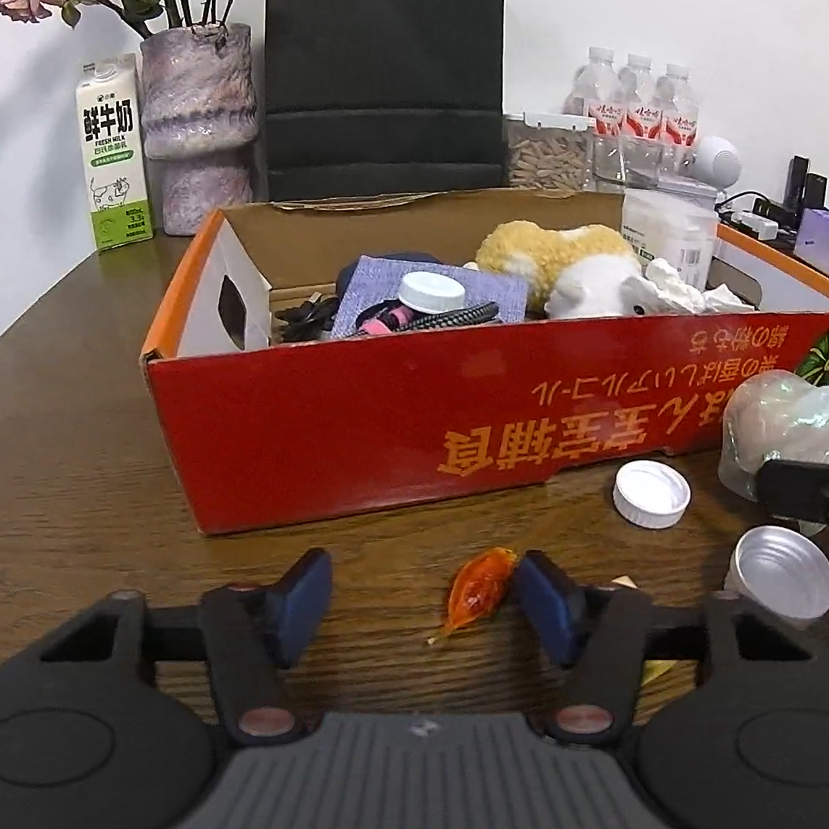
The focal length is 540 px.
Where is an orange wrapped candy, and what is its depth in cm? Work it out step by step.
Position in the image: (480, 589)
Edges: (450, 587), (498, 606)
Size in the image = √((498 − 450)² + (606 − 587)²) = 52 px
Actual size ≈ 1.6 cm
Distance = focal length × actual size ÷ size in the image = 540 × 1.6 ÷ 52 = 16.6 cm
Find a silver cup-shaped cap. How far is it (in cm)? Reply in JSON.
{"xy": [787, 571], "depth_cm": 15.5}
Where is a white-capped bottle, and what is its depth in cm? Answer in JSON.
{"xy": [431, 292], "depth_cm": 23.5}
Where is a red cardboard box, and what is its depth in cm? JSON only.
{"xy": [358, 416], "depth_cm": 16.6}
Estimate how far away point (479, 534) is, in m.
0.190
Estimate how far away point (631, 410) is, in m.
0.196
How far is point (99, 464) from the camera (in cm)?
22.0
